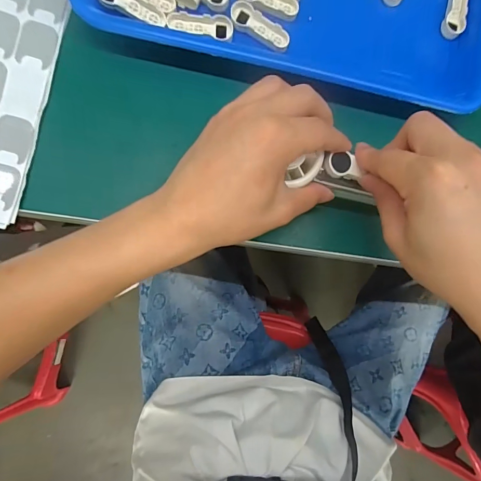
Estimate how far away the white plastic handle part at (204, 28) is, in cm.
27.9
